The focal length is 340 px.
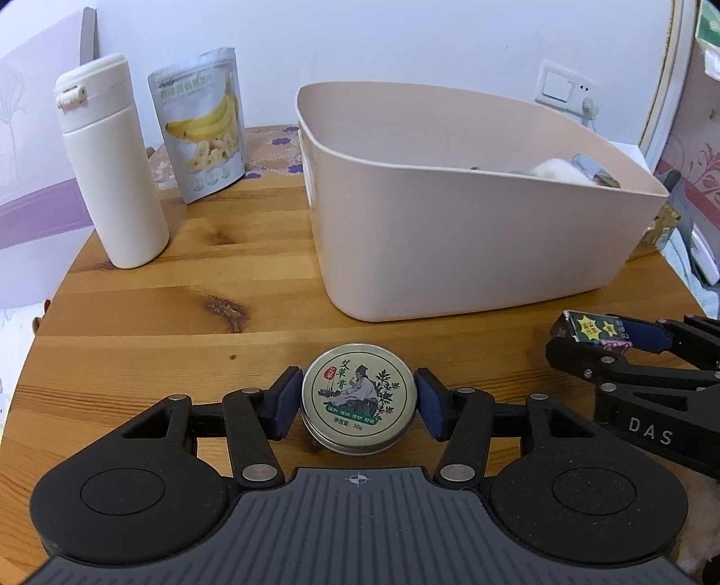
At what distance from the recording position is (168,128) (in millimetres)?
259

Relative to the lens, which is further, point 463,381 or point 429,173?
point 463,381

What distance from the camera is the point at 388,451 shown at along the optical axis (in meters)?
0.163

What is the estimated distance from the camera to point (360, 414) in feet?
0.419

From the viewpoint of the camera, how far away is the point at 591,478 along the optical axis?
49 millimetres

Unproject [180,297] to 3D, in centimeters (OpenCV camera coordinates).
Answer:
(-13.5, 0.1, 23.0)

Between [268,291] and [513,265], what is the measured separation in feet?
0.548

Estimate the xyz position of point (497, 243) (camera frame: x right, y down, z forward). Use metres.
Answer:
(0.074, -0.028, 0.168)

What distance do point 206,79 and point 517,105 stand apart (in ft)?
1.086

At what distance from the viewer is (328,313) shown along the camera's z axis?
228mm

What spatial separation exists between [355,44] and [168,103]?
1.051ft

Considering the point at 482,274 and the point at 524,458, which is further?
the point at 482,274

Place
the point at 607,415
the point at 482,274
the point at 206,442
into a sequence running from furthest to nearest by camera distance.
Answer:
the point at 482,274, the point at 206,442, the point at 607,415

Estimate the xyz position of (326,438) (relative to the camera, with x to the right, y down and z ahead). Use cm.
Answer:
(-1.3, 5.6, 12.4)

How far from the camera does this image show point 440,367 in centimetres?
20.2

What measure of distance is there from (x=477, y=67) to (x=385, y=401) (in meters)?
0.578

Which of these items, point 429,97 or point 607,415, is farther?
point 429,97

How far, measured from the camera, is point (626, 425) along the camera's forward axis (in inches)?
3.62

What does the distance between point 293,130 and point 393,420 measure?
0.480m

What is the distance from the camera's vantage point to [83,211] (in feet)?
1.336

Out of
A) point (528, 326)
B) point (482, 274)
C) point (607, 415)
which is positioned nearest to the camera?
point (607, 415)

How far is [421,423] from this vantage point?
6.86 inches

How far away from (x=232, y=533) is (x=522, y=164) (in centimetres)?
42.1
